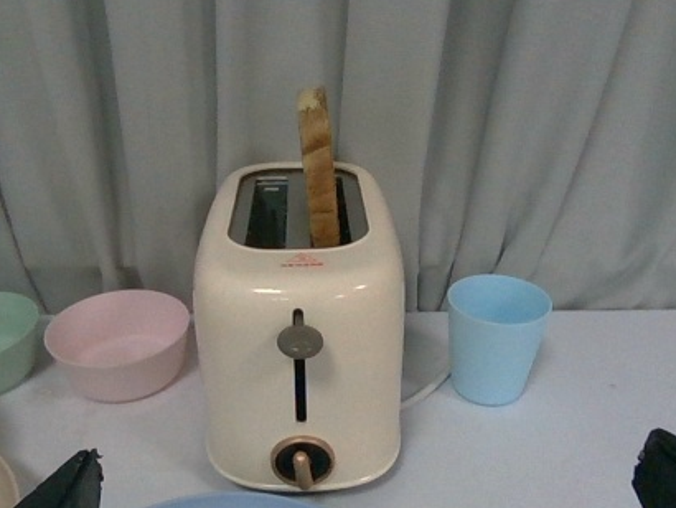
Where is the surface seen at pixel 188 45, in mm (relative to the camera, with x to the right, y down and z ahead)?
(-108, -150, 480)

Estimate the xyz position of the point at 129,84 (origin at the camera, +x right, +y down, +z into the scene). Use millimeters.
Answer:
(-154, -124, 484)

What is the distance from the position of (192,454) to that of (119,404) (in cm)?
8.6

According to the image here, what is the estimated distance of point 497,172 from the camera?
543 mm

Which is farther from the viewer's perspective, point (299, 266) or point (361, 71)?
point (361, 71)

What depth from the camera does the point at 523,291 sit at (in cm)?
51.1

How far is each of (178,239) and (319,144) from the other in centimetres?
20.3

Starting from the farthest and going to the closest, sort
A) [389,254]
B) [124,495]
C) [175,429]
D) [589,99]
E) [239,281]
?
[589,99] > [175,429] > [124,495] > [389,254] > [239,281]

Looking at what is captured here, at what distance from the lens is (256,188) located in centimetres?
48.8

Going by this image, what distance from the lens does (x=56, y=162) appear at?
52.1 cm

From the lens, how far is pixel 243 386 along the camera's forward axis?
1.220 ft

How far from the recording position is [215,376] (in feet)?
1.243

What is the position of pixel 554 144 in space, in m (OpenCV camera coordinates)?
(0.170, -0.085, 0.538)

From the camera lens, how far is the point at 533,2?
0.481m

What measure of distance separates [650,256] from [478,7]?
0.269m

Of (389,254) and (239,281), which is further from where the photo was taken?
(389,254)

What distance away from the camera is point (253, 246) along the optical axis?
1.321 feet

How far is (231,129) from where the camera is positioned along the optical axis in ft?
1.657

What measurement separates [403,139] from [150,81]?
0.635 feet

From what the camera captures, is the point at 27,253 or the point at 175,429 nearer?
the point at 175,429

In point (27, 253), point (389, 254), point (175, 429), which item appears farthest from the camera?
point (27, 253)

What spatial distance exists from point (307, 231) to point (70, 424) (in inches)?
9.34

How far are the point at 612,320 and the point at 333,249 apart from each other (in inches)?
13.95
